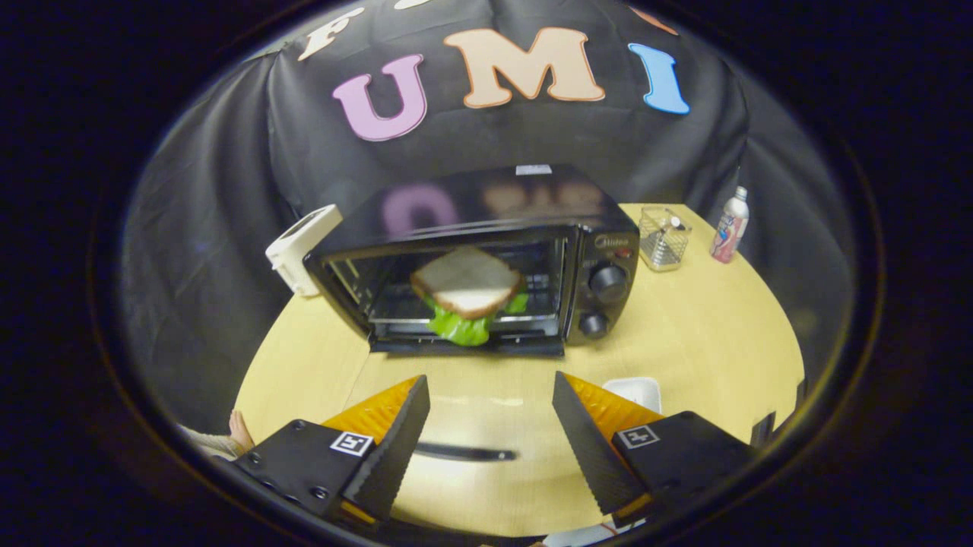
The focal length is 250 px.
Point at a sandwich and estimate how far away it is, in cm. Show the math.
Pixel: (467, 292)
Edge pixels: (434, 314), (517, 272)
Size in the image = √((517 - 434)² + (314 - 272)²) = 93 px
Real size ≈ 10.9 cm
Distance = focal length × real size / size in the image = 250 × 10.9 / 93 = 29.3 cm
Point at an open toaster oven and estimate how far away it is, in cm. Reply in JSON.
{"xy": [601, 251], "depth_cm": 19.3}
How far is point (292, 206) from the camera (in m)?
0.641
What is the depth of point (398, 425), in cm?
8.4
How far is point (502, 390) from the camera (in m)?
0.282
